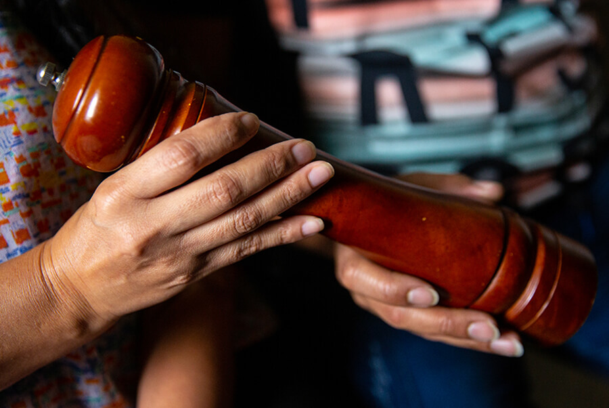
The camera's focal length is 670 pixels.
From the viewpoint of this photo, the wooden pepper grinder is 32.5 centimeters away.
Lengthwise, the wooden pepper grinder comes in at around 30.0 centimeters.
